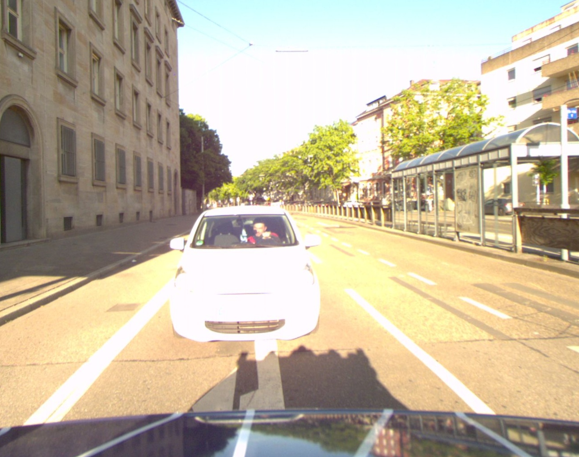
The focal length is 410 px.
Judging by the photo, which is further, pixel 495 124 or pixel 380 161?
pixel 380 161

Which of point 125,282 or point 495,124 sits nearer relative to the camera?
point 125,282

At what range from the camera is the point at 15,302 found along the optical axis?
642cm

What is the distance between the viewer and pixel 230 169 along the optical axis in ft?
227

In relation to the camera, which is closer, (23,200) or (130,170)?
(23,200)

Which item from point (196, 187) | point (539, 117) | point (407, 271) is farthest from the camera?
point (196, 187)

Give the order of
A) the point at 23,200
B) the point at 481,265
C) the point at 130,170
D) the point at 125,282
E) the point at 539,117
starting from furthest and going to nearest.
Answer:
the point at 539,117 > the point at 130,170 > the point at 23,200 > the point at 481,265 > the point at 125,282

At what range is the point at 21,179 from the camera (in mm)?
12886

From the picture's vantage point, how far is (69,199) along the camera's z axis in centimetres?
1557

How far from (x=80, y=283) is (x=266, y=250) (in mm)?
4921

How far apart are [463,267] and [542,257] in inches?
74.6

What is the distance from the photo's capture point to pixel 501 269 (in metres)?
9.39

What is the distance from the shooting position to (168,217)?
112 feet

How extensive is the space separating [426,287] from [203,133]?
178 ft

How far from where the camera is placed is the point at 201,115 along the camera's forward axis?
197ft

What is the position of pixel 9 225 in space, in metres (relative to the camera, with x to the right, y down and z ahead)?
(-8.86, -0.08, 11.98)

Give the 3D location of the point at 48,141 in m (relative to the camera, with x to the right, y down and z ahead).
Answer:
(-8.85, -3.18, 13.86)

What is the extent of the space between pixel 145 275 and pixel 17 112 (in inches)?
305

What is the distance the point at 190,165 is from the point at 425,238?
1571 inches

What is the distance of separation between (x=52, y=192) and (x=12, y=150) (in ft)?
7.92

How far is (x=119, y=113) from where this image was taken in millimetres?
21225

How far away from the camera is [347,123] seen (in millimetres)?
68393

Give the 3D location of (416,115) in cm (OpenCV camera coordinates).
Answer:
(1233, -1138, 4156)
